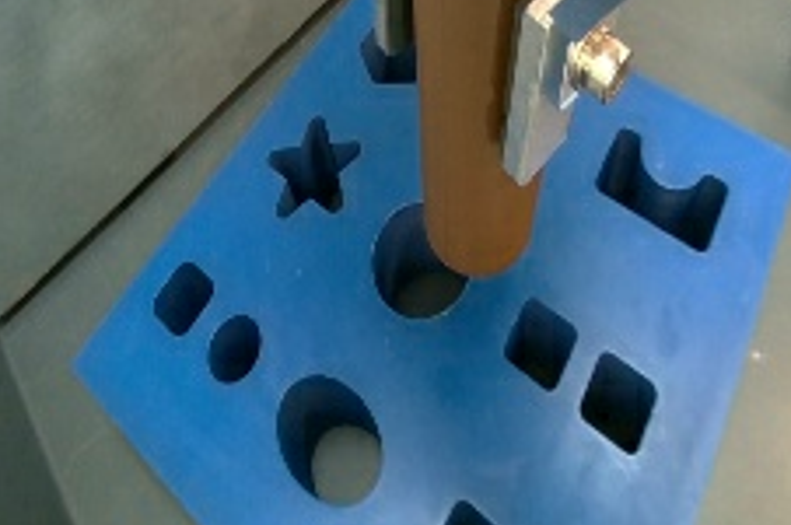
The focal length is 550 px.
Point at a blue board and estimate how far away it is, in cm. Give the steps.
Location: (568, 411)
Edges: (162, 249), (714, 440)
Apparent span = sqrt((714 - 162)**2 + (440 - 249)**2) = 584 px
Real span ~ 23.7 cm
Distance from the camera = focal length * real span / apparent span = 550 * 23.7 / 584 = 22.3 cm
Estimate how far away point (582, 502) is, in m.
0.190
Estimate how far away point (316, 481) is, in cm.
25.1
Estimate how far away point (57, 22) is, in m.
0.307
